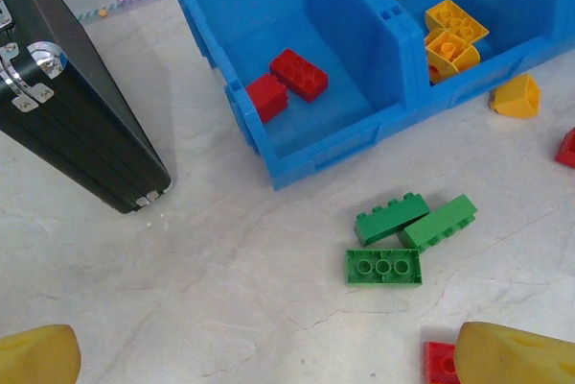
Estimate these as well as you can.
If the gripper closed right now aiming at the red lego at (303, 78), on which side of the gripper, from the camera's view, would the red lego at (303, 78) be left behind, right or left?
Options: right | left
right
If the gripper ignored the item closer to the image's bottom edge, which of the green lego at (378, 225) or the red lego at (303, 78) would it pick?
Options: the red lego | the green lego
the red lego
